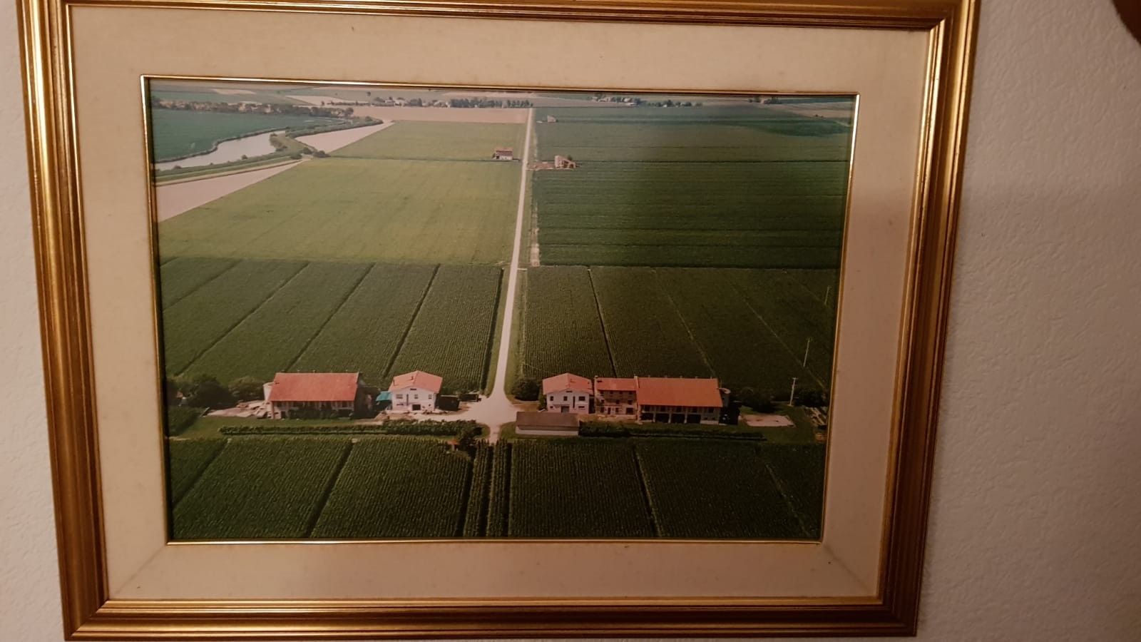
Using depth, how far is the photograph of farmland at pixel (495, 309) from pixel (187, 279)?
A) 16 inches
B) 33 inches
C) 8 inches
C
Estimate the distance that separates pixel (1077, 222) and pixel (772, 23).
A) 19 inches
B) 5 inches
C) 3 inches
D) 10 inches
D
Guess how far the photograph of farmland at pixel (495, 309) is from the lens.
A) 5 inches
B) 11 inches
C) 24 inches
C
How far is pixel (1077, 222) from where the picture was taken?
A) 24 inches
B) 37 inches
A
Is pixel (772, 23) more than 10 inches from where the picture was taken?
A) No
B) Yes
B
the depth at pixel (1031, 518)?
A) 15 inches
B) 26 inches
C) 9 inches
B
Tell me how far into the scene pixel (187, 279) sits, measured from the camera.
A) 23 inches
B) 13 inches
A
